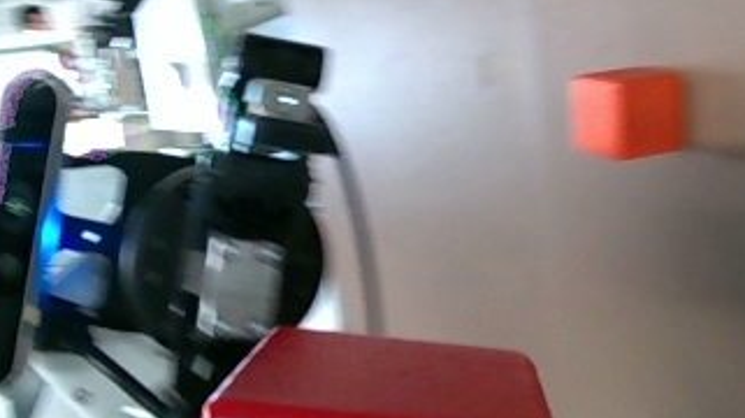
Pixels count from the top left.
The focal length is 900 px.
Operator: If I flick the orange cube @ <630, 114> sideways toward whichever left-or-right border of the image is closest, does it go right or left? Return JSON.
Robot: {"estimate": "right"}
Operator: As a diptych made by cutting this image in two, which panel omits the orange cube @ <630, 114>, left or right? Return JSON.
Robot: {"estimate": "left"}
